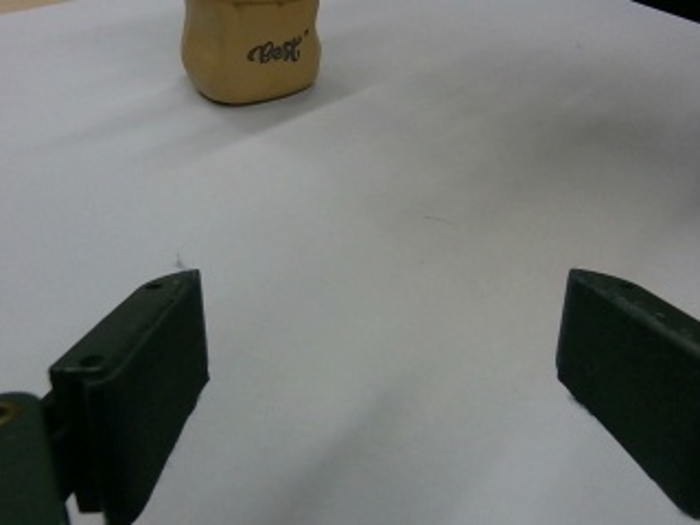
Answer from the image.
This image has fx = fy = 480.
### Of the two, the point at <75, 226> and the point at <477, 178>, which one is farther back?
The point at <477, 178>

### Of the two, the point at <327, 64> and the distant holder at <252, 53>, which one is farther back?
The point at <327, 64>

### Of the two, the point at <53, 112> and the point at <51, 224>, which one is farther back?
The point at <53, 112>

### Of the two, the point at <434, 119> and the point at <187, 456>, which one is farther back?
The point at <434, 119>

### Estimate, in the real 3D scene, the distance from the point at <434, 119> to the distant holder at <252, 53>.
Approx. 4.6 inches

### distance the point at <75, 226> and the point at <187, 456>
Approx. 4.8 inches

